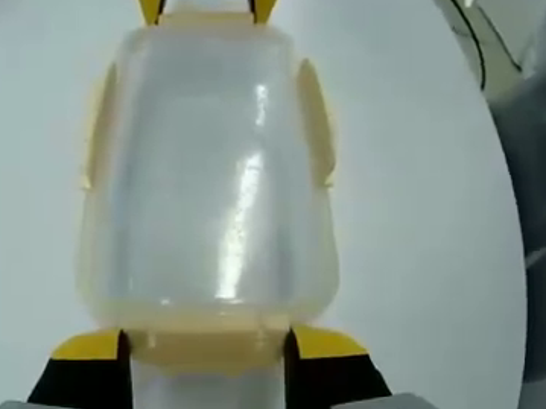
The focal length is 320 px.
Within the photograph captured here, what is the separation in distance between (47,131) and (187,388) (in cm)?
21.1

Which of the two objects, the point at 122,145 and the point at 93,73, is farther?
the point at 93,73

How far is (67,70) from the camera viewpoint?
0.225 m

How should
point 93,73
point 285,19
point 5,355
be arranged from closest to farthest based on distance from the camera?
point 5,355 < point 93,73 < point 285,19

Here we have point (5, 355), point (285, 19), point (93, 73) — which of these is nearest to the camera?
point (5, 355)

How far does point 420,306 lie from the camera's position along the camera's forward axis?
204mm

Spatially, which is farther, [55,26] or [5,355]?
[55,26]

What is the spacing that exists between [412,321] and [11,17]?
1.686 feet

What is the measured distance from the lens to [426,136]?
0.854 feet

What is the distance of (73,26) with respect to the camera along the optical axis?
247 millimetres

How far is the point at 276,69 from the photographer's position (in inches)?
7.77

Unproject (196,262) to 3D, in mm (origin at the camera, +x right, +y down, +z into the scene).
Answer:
(-35, 28, 149)

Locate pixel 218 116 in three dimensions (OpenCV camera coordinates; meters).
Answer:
(-0.031, -0.050, 0.178)

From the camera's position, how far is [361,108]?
10.12 inches

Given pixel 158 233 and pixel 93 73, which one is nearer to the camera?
pixel 158 233

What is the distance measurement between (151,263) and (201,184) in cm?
4.8

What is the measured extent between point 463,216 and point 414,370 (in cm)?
12.7

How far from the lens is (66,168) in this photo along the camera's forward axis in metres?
0.194

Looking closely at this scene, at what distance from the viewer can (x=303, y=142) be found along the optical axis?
7.19 inches

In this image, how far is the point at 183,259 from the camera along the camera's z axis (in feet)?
0.487

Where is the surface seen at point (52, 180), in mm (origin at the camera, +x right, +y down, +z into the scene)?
(-154, -15, 188)

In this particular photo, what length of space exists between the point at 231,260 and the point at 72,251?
10.8cm

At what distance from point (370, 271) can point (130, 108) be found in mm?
184
